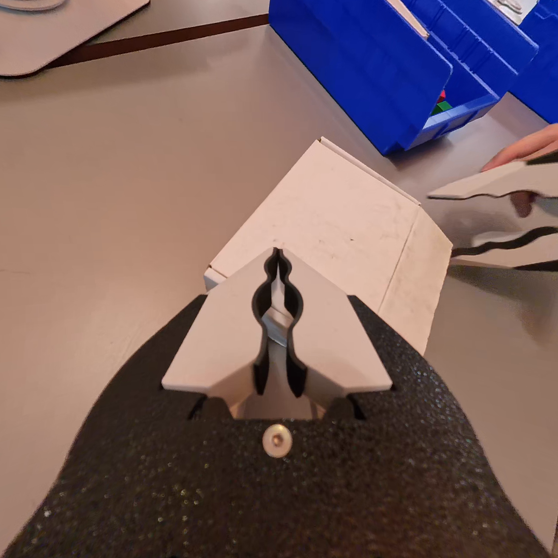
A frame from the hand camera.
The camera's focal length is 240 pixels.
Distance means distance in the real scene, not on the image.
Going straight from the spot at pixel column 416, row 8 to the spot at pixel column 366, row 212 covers 16.1 inches.
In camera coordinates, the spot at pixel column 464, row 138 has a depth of 14.6 inches.
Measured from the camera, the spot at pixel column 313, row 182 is 7.2 inches away.
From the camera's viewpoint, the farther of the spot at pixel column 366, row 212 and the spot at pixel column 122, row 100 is the spot at pixel column 122, row 100.
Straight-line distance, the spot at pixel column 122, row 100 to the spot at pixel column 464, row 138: 18.3 inches.
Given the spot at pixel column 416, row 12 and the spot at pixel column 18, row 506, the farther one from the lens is the spot at pixel column 416, row 12.
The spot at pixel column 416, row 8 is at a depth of 13.7 inches.
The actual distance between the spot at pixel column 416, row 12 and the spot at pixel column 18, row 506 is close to 25.7 inches.
